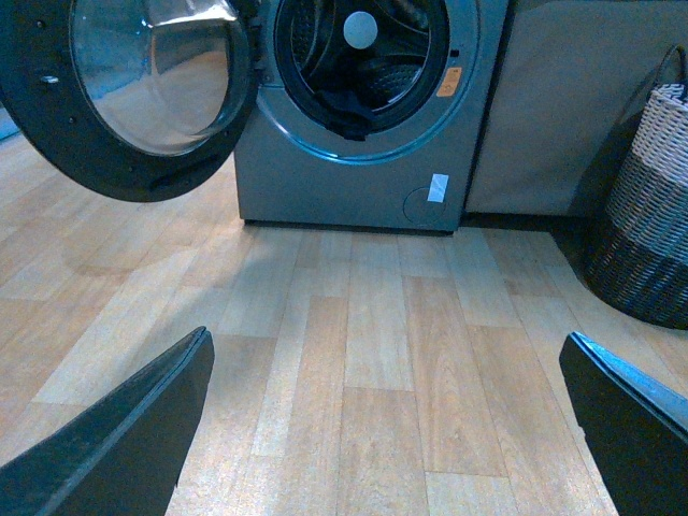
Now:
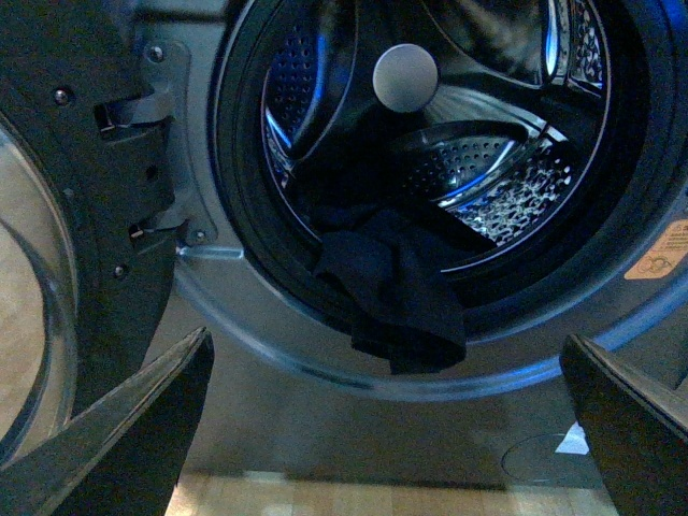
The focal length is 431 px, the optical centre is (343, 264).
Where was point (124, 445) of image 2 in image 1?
on the gripper
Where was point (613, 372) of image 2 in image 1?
on the gripper
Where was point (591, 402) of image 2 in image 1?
on the gripper
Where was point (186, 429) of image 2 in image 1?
on the gripper
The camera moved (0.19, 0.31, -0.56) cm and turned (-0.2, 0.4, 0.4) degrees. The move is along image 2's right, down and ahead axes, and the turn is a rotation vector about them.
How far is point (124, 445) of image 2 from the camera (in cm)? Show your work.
Same point in image 1: it moves with the camera, so can't triangulate
Depth by eye ≈ 6.5 cm
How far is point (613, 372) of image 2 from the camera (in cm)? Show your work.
Same point in image 1: it moves with the camera, so can't triangulate
Depth by eye ≈ 8.2 cm
